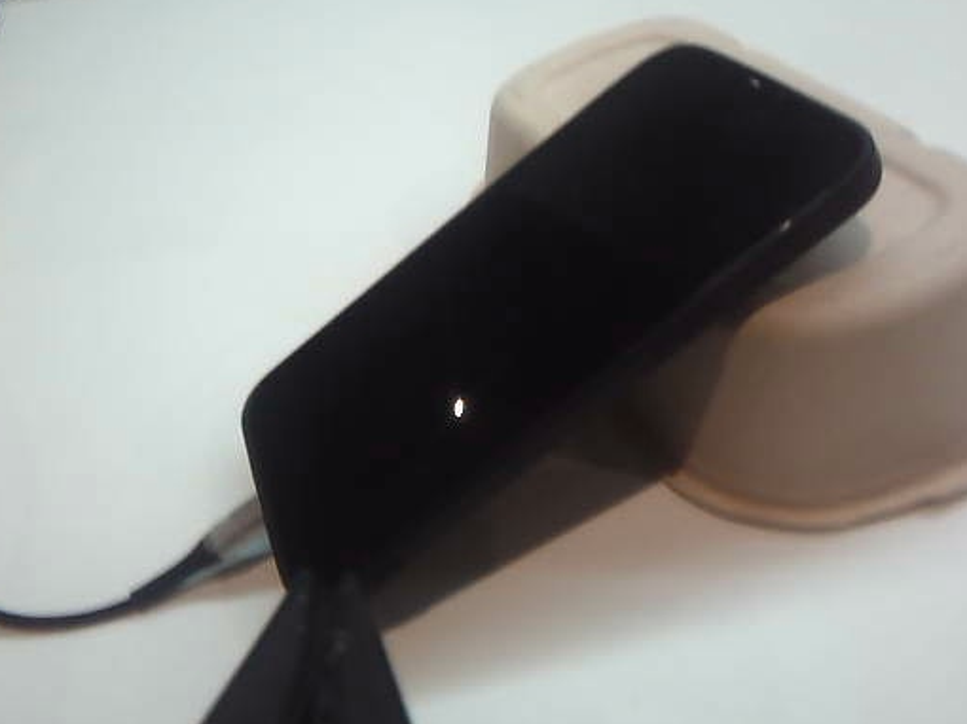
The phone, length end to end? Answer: 6.4 inches
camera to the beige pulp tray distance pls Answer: 7.6 inches
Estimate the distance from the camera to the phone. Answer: 8.0 inches
